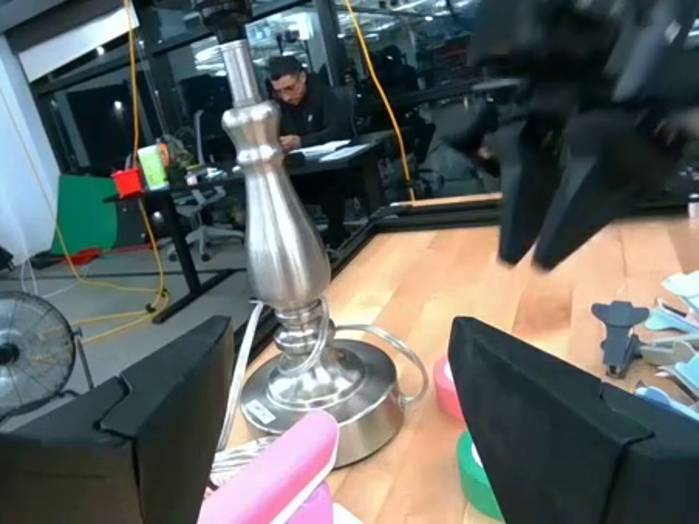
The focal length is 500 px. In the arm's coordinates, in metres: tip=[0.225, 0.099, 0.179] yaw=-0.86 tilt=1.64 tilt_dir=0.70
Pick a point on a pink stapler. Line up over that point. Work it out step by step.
Pink stapler: pixel (277, 492)
Spot straight below the gripper: below the picture
Offset right in the picture ~ -0.046 m
Offset up in the picture ~ 0.103 m
Picture right, in the arm's axes = (cos(yaw), sin(yaw)) = (cos(-0.86), sin(-0.86)) = (0.652, -0.758)
Picture up, in the arm's axes = (-sin(yaw), cos(yaw)) = (0.758, 0.652)
Move = offset right * picture right + offset up * picture up = -0.046 * (0.652, -0.758) + 0.103 * (0.758, 0.652) = (0.048, 0.102) m
New position = tip + move = (0.225, 0.099) + (0.048, 0.102) = (0.273, 0.201) m
Length of the move = sqrt(0.048**2 + 0.102**2) = 0.113 m
Lined up before moving (within 0.02 m)? 0.113 >= 0.02, so no
